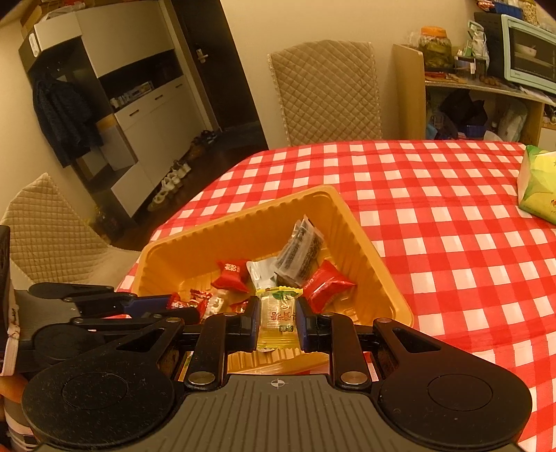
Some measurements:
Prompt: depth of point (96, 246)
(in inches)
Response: 41.7 in

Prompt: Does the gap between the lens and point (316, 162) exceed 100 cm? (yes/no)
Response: No

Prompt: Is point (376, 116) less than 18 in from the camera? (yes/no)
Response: No

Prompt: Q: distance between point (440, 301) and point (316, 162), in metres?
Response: 0.350 m

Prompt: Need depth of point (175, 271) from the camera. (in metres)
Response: 0.354 m

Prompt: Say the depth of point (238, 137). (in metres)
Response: 2.738 m

